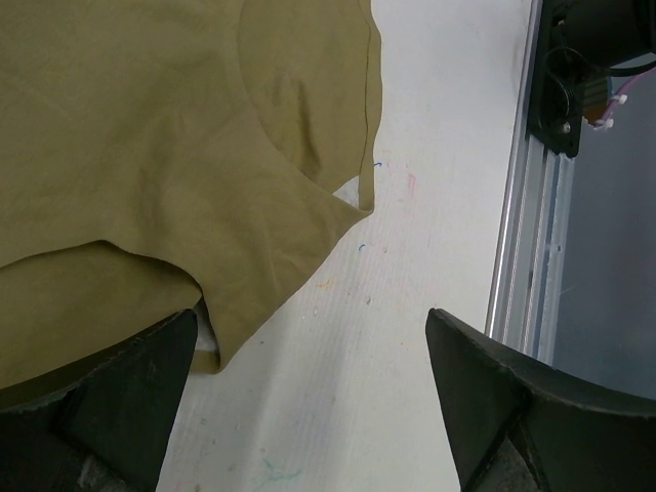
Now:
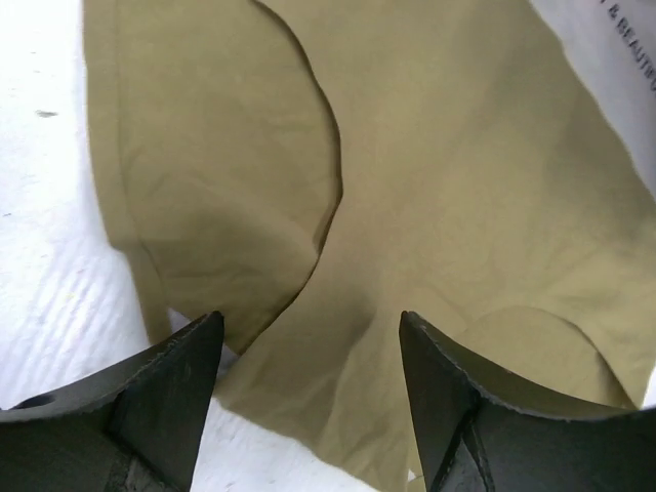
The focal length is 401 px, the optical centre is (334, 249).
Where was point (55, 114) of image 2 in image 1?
out of view
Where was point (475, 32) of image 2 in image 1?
out of view
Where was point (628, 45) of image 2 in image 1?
out of view
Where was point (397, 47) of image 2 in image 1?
out of view
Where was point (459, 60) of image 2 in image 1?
out of view
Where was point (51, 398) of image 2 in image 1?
on the gripper
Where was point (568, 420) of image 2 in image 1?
on the gripper
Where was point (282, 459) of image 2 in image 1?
out of view
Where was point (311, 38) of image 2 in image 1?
out of view
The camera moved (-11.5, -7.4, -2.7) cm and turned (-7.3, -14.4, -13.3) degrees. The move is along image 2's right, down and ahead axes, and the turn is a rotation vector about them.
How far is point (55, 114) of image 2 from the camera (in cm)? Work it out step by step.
In image 1: out of view, so can't triangulate
Depth by eye: about 12.4 cm
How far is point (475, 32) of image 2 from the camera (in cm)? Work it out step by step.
In image 1: out of view, so can't triangulate
Depth by eye: about 16.6 cm
